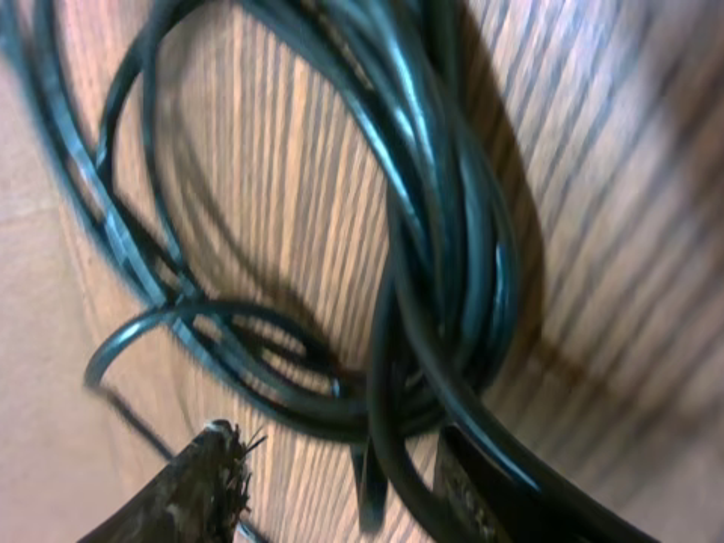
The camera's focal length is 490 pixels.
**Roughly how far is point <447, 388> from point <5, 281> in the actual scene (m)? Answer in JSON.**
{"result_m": 0.250}

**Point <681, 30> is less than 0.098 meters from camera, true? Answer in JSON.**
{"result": true}

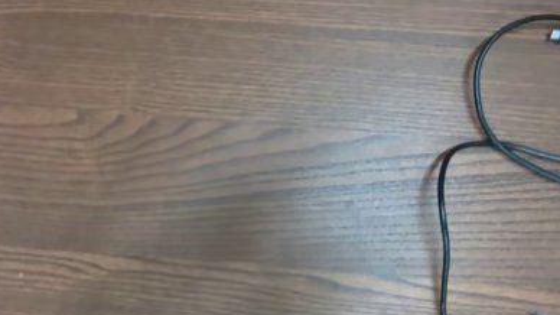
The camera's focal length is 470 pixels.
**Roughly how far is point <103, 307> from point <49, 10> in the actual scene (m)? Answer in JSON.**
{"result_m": 0.267}

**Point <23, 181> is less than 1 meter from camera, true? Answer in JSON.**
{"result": true}

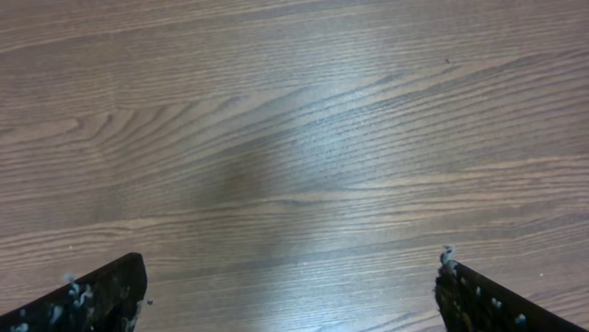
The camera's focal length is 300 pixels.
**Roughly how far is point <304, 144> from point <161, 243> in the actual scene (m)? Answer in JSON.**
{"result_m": 0.203}

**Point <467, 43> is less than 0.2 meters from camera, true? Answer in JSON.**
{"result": false}

